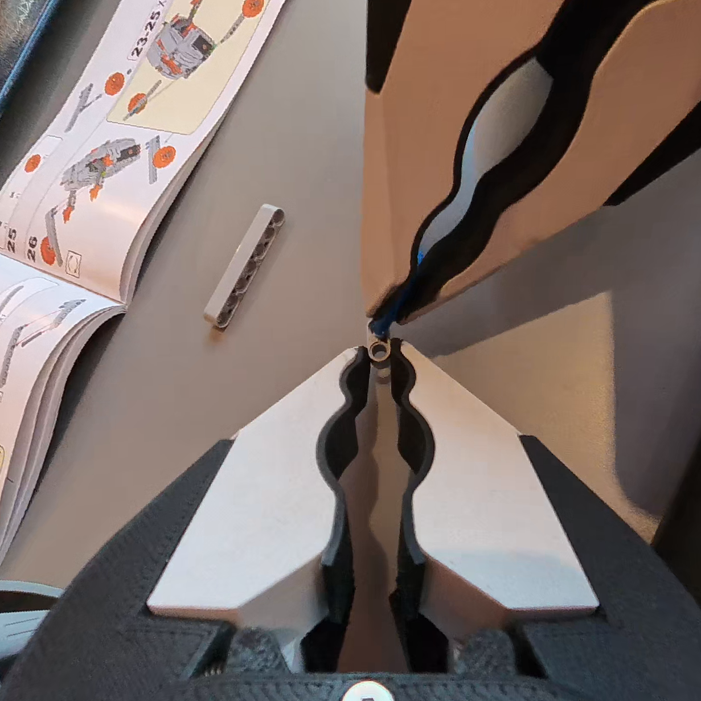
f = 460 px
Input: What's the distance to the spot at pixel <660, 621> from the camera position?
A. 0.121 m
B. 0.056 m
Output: B. 0.056 m
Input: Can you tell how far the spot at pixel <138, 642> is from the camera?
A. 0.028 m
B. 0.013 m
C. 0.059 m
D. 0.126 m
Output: C. 0.059 m
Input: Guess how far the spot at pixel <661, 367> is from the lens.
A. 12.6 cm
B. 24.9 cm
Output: A. 12.6 cm
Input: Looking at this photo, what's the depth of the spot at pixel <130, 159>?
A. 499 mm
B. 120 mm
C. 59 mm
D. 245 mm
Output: D. 245 mm
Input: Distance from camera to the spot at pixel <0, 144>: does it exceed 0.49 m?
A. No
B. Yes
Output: A. No
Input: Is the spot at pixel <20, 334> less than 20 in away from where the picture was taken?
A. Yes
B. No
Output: A. Yes
